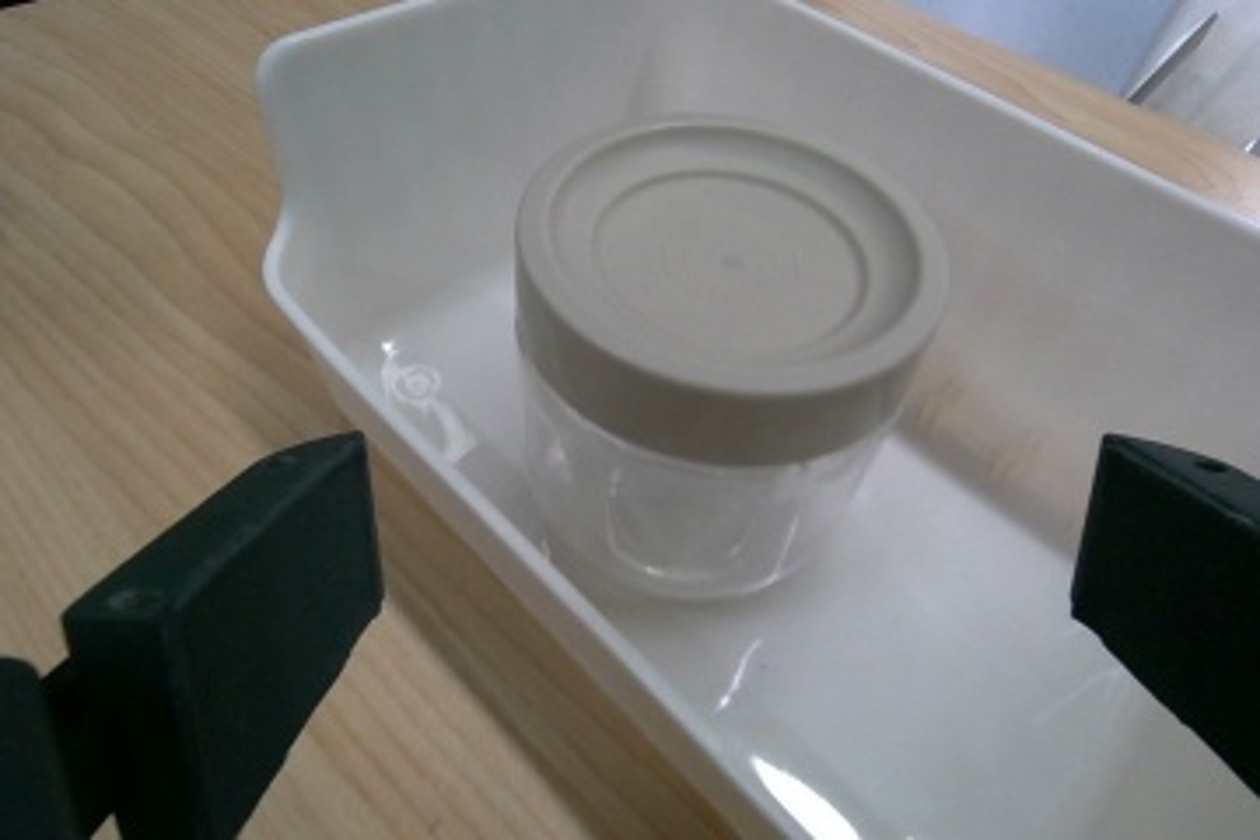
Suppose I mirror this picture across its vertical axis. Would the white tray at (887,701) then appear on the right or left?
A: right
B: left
B
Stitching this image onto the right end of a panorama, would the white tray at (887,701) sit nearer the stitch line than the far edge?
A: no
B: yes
A
